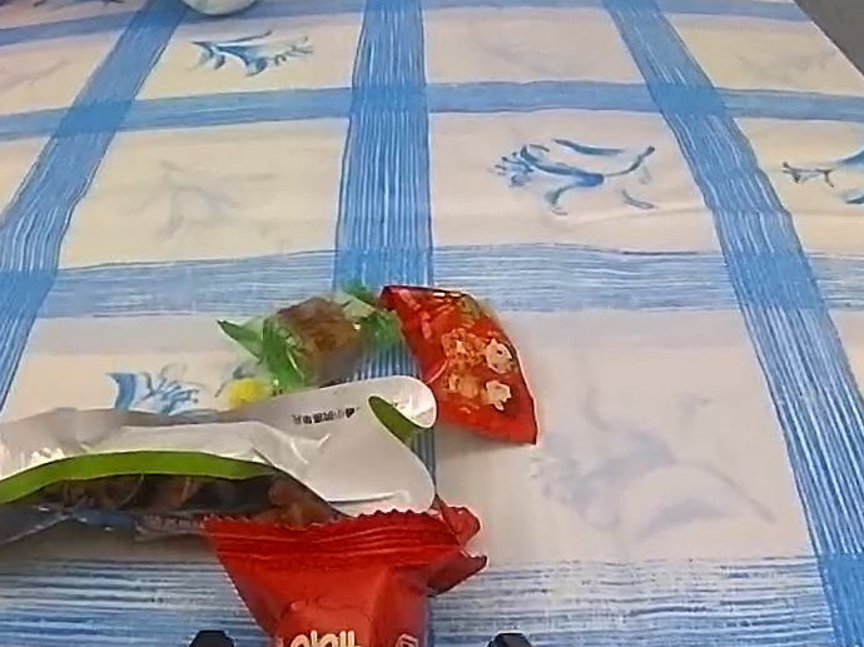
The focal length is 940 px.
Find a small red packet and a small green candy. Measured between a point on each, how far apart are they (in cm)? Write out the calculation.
Small red packet: pixel (473, 367), depth: about 22.0 cm
Small green candy: pixel (311, 329), depth: about 23.8 cm
Offset across the image: about 4.1 cm
Depth offset = 23.8 - 22.0 = 1.8 cm
Total distance = sqrt(offset across the image^2 + depth offset^2) = sqrt(4.1^2 + 1.8^2) = 4.5 cm
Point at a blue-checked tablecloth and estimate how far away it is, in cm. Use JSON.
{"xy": [611, 267], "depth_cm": 26.6}
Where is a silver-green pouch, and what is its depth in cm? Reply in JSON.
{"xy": [173, 479], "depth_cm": 18.8}
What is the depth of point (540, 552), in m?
0.202
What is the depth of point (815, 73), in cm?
35.4
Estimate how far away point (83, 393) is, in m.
0.244
